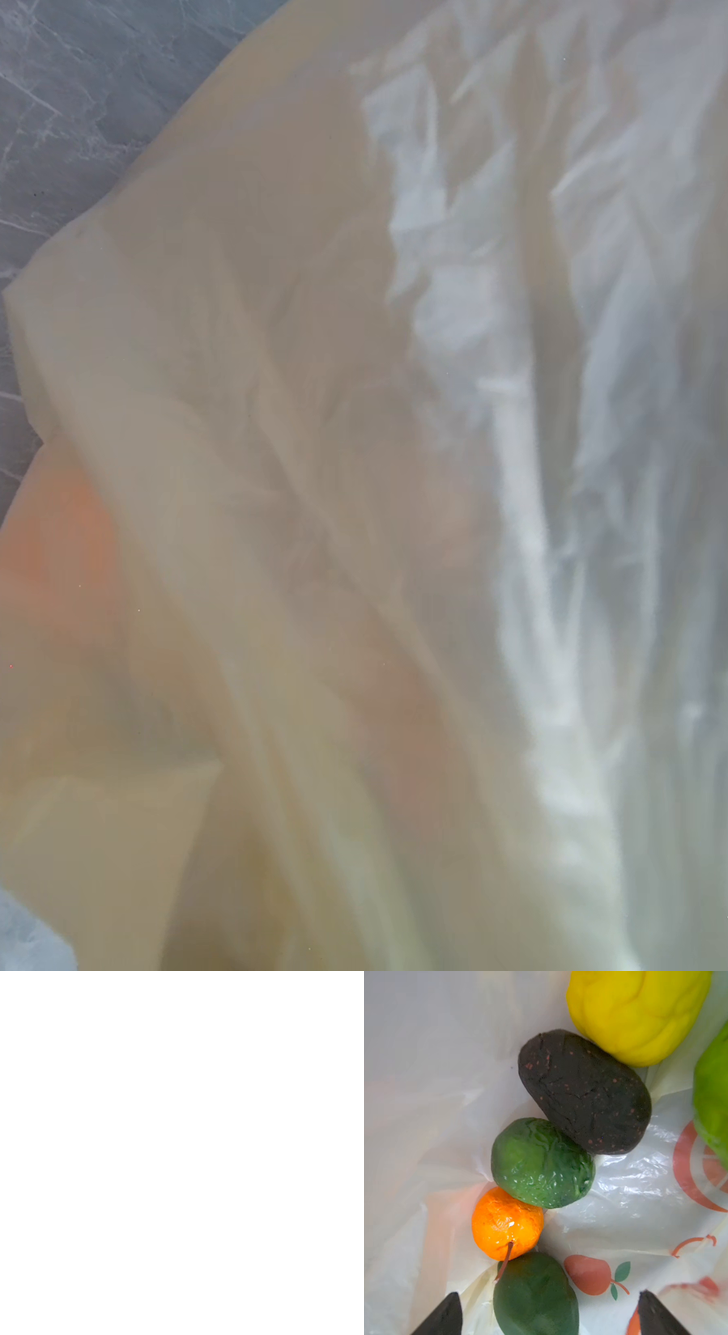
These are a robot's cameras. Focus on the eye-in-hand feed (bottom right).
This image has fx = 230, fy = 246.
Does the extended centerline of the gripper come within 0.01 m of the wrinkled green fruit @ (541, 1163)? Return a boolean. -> false
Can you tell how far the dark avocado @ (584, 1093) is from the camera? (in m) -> 0.123
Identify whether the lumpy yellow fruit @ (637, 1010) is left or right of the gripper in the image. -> right
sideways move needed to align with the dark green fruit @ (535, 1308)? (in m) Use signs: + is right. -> -0.011
